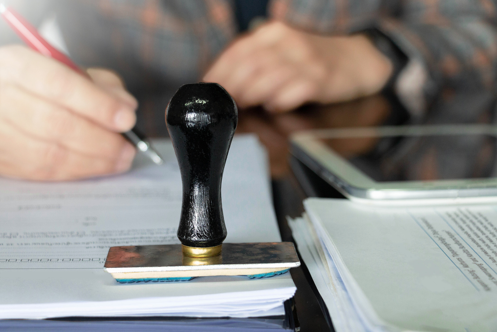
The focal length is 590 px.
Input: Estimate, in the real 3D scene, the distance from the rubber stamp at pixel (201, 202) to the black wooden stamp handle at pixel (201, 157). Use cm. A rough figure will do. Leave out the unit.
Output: 2
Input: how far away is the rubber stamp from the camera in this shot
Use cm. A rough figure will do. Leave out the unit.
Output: 24
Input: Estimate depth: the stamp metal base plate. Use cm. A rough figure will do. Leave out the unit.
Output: 23
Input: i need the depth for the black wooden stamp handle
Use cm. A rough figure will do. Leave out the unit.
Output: 23
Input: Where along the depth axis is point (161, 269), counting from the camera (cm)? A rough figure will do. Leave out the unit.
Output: 23
